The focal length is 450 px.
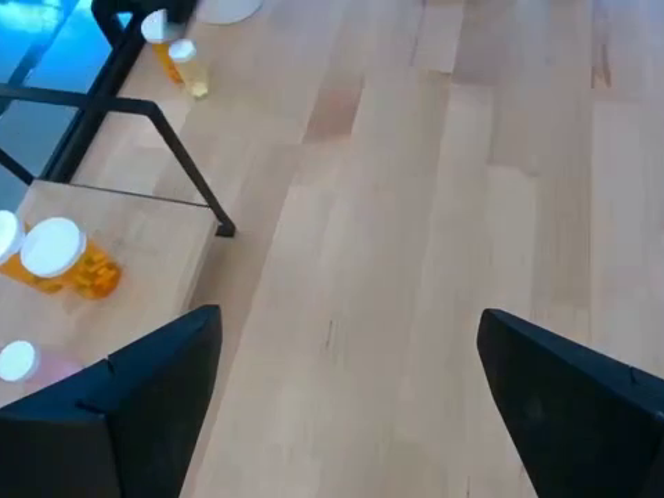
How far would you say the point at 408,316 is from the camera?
0.39m

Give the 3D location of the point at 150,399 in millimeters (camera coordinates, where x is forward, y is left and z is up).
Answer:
(70, 29, -24)

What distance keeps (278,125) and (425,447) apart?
0.35 m

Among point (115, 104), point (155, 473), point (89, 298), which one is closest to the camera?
point (155, 473)

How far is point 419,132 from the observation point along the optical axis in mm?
471

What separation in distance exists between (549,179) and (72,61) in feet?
6.65

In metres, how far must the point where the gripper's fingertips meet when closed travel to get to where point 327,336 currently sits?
0.28

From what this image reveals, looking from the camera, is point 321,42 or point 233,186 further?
point 321,42

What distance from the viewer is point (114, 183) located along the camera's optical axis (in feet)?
1.54

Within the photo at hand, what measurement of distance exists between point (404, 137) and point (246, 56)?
0.739ft

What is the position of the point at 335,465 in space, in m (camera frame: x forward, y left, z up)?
(0.343, -0.002, -0.167)

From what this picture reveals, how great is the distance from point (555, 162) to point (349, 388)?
11.54 inches

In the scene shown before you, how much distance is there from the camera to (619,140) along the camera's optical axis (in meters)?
0.45

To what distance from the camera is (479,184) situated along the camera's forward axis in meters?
0.44

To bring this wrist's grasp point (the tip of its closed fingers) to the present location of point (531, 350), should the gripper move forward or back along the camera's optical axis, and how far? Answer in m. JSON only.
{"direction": "back", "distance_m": 0.024}

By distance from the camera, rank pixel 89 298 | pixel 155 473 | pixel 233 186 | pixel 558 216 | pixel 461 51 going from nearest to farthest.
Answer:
pixel 155 473
pixel 89 298
pixel 558 216
pixel 233 186
pixel 461 51

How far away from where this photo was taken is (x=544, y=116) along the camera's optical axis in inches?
18.43

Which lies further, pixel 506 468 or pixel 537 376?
pixel 506 468

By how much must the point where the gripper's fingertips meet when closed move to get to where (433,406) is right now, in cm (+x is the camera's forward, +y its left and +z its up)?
(24.7, -7.5, -10.4)

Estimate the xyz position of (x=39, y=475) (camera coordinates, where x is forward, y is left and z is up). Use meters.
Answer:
(0.046, 0.031, -0.024)

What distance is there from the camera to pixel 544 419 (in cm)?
8.2

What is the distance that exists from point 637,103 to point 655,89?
0.03 metres

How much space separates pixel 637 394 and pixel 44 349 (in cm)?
40.0

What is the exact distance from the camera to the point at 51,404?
5.9cm

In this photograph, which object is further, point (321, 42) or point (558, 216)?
point (321, 42)

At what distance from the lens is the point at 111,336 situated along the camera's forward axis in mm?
351

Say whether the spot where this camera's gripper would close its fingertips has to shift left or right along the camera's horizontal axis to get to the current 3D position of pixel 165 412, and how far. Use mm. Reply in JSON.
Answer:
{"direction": "left", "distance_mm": 34}
